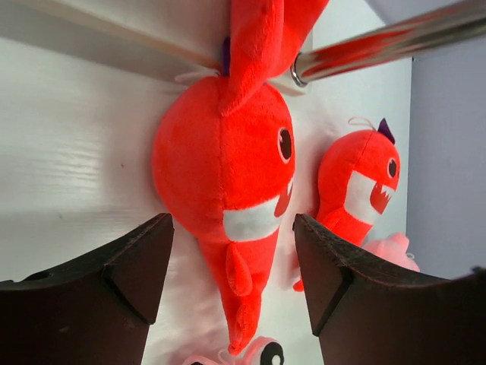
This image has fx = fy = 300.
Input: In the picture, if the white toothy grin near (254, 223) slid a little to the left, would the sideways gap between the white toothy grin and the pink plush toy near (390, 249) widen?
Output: yes
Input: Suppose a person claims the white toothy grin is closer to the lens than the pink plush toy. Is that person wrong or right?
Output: right
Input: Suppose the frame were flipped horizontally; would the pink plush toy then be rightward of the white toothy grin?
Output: no
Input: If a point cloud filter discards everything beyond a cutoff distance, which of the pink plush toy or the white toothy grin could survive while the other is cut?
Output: the white toothy grin
